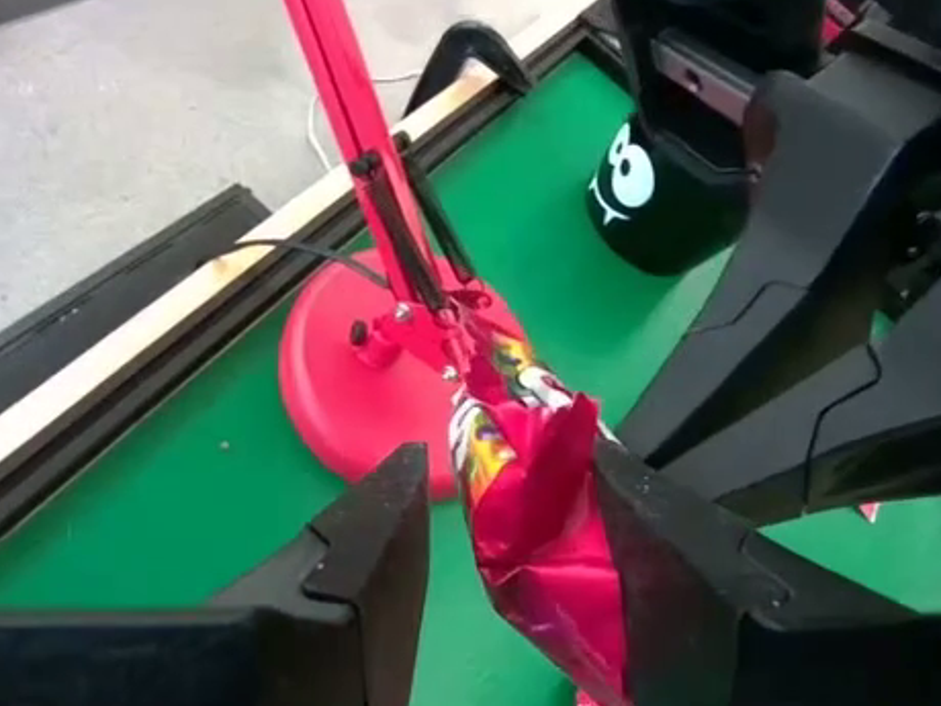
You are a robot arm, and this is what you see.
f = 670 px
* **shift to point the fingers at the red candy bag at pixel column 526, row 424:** 0.2 cm to the right, then 1.0 cm up
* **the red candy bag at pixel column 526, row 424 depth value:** 10.3 cm
